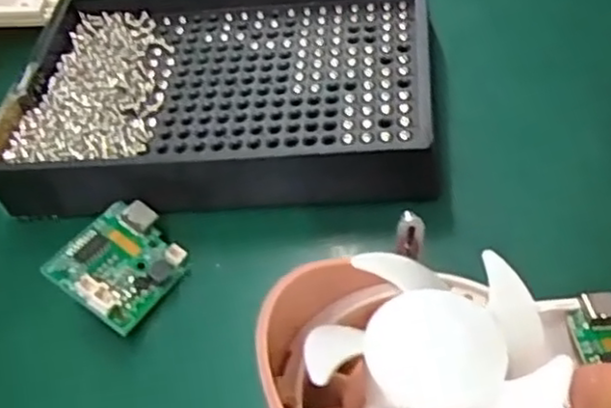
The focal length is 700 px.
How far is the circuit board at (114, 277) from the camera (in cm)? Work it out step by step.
Edges: (158, 214), (74, 300)
Actual size ≈ 3.4 cm
Size in the image = √((158 - 74)² + (300 - 214)²) = 120 px
Distance = focal length · actual size / size in the image = 700 · 3.4 / 120 = 19.8 cm
